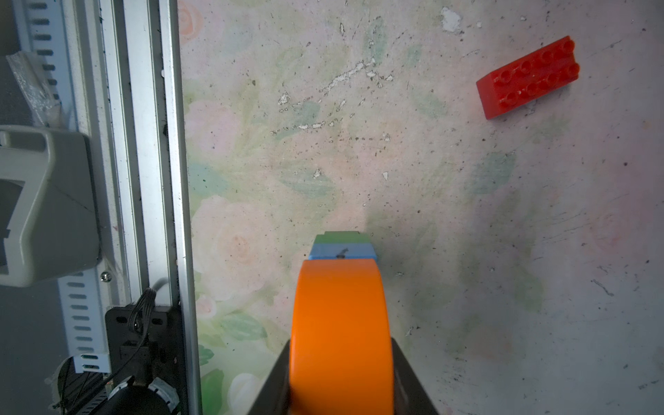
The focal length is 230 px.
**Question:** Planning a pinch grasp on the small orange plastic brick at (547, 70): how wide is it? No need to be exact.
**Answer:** 3 centimeters

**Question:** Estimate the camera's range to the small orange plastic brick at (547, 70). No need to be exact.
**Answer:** 18 centimeters

